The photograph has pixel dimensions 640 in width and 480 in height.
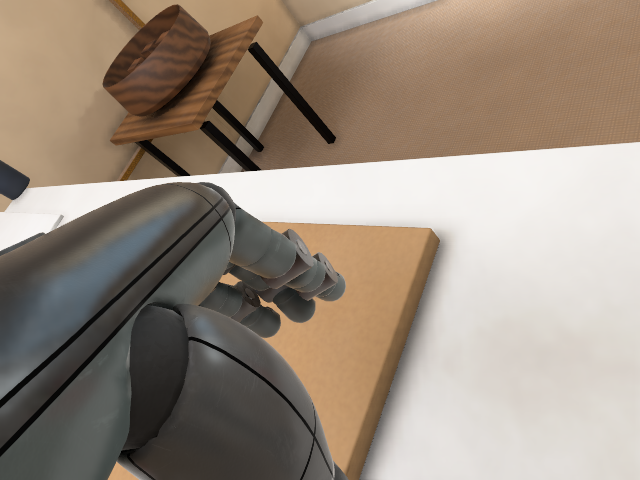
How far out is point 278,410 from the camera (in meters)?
0.09

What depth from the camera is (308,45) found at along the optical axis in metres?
2.46

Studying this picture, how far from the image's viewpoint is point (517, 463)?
24.4 cm

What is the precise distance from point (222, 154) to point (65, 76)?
68.5cm

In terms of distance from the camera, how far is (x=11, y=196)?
1136 mm

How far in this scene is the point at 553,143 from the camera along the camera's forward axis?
1.27 meters

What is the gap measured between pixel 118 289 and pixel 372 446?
0.25 m

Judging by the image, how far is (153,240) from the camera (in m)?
0.10

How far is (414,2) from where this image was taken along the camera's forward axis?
202.6 centimetres

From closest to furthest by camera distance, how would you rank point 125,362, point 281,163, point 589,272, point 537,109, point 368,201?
1. point 125,362
2. point 589,272
3. point 368,201
4. point 537,109
5. point 281,163

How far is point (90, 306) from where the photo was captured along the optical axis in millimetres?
76

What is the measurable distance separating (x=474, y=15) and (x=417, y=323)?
178.6cm

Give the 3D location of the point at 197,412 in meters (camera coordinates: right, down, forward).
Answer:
(-0.022, 0.030, 0.083)

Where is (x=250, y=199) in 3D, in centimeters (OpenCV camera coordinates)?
(-7.8, -4.6, 52.8)

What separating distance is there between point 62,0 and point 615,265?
1897 millimetres

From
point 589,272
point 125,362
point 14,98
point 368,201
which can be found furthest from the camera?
point 14,98

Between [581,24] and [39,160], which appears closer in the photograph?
[581,24]

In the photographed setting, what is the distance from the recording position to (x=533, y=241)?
30.4cm

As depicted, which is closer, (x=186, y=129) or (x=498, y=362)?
(x=498, y=362)

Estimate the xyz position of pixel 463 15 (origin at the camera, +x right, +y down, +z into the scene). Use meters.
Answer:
(0.554, -0.866, 1.813)

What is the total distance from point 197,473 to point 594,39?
5.434ft

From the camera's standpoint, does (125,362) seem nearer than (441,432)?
Yes

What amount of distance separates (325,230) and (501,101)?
4.173 ft
